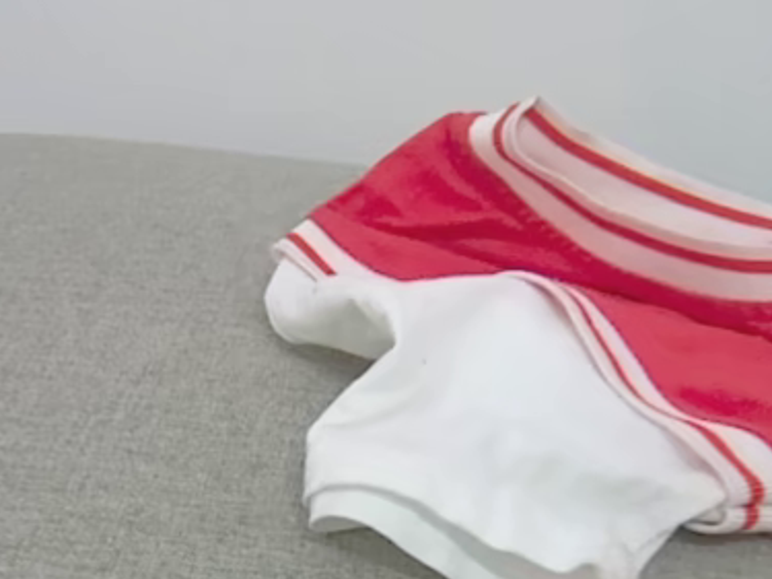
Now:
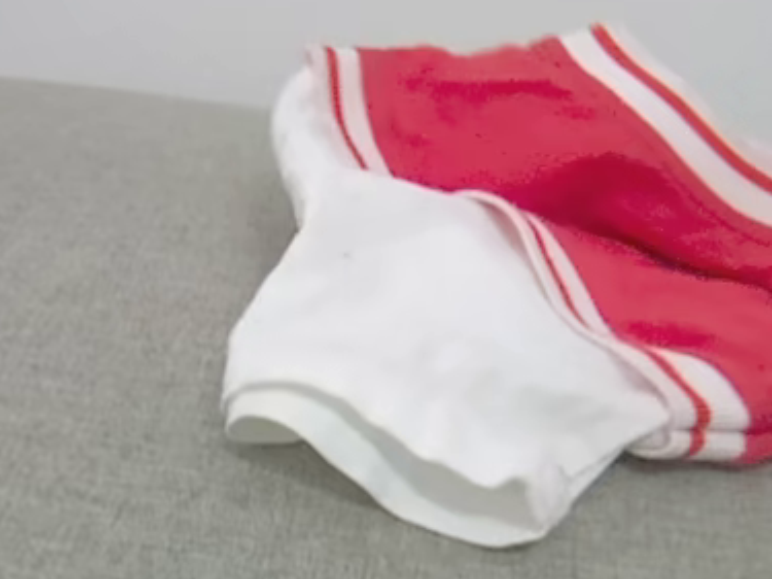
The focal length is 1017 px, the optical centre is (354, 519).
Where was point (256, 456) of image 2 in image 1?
[344, 540]
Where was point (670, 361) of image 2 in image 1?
[721, 437]
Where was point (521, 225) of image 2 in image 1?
[569, 302]
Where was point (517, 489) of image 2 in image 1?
[589, 571]
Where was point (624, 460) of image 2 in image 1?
[685, 535]
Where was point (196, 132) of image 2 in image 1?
[258, 197]
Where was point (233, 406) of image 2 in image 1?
[317, 502]
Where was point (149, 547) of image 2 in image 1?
out of view
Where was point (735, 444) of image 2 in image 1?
out of view
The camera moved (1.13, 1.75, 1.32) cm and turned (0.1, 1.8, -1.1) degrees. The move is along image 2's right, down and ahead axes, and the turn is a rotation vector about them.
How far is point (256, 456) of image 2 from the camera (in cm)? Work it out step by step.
In image 1: (344, 540)
Lens distortion: small
Corrected for the turn = (344, 540) rotated by (-0.1, -1.8, 1.1) degrees = (312, 541)
Disparity in y = 541 − 456 = 85 px
Pixels from centre = 541 − 519 = 22 px
Depth = (focal length × move down − pixels from centre × move ahead) ÷ disparity = (1017 × 1.75 − 22 × 1.32) ÷ 85 = (1779.75 − 29.04) ÷ 85 = 1750.71 ÷ 85 = 20.6 cm
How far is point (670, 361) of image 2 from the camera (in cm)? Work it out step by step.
In image 1: (721, 437)
Lens distortion: small
Corrected for the turn = (721, 437) rotated by (-0.1, -1.8, 1.1) degrees = (687, 446)
Disparity in y = 446 − 361 = 85 px
Pixels from centre = 446 − 519 = -73 px
Depth = (focal length × move down − pixels from centre × move ahead) ÷ disparity = (1017 × 1.75 − (-73) × 1.32) ÷ 85 = (1779.75 − (-96.36)) ÷ 85 = 1876.11 ÷ 85 = 22.1 cm
